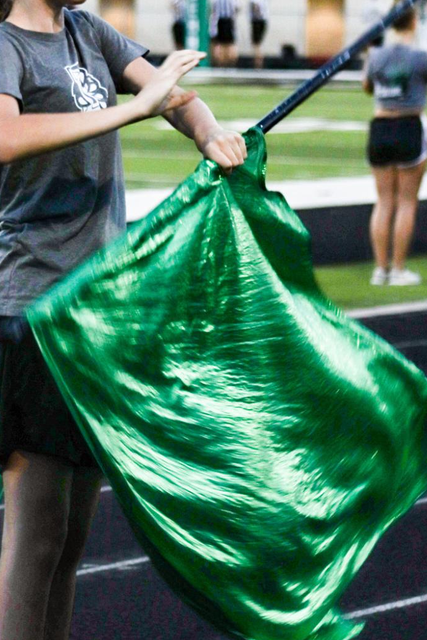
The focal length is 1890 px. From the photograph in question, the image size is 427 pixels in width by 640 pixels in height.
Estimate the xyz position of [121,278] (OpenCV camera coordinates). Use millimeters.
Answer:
(-189, -86, 3902)

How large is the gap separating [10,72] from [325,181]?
50.8 feet

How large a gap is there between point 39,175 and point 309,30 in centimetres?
5302

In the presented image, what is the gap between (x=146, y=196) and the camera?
16.8 meters

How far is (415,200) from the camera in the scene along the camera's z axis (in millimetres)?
12679

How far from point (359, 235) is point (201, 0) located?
31.2 m

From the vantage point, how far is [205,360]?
401cm

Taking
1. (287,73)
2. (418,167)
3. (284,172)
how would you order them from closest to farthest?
(418,167) < (284,172) < (287,73)

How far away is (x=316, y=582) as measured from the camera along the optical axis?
4030 millimetres

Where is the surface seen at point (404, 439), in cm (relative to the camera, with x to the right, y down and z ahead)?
(42, 26, 424)

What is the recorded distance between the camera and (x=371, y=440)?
4.18 metres

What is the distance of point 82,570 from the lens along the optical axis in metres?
6.05

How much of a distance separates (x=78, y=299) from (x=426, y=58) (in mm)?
8577

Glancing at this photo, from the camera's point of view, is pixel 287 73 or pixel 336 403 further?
pixel 287 73

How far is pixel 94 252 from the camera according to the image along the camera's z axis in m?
3.88

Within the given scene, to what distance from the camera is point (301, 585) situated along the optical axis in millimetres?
4003

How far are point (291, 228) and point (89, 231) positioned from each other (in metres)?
0.52

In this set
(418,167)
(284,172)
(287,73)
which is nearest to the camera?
(418,167)

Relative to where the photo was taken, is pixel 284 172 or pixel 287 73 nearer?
pixel 284 172

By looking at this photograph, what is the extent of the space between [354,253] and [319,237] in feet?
1.82

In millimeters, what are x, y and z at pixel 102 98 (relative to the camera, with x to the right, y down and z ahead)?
(-226, -453, 3856)

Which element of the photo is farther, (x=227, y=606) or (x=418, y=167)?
(x=418, y=167)

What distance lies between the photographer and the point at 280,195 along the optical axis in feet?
13.8
